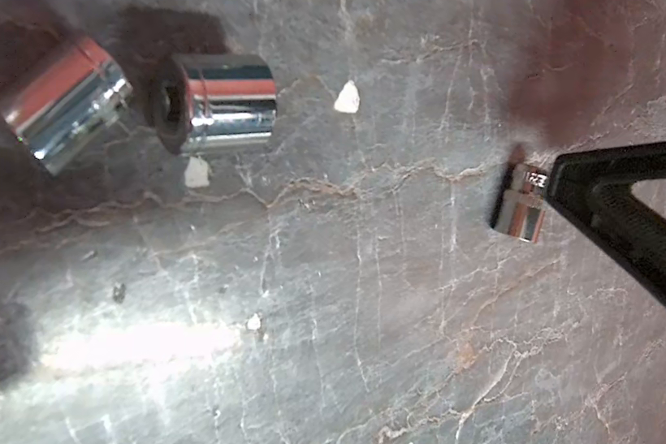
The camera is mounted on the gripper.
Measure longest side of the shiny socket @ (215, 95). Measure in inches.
Roughly 1.0 inches.

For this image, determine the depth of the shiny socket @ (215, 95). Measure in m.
Roughly 0.109 metres.

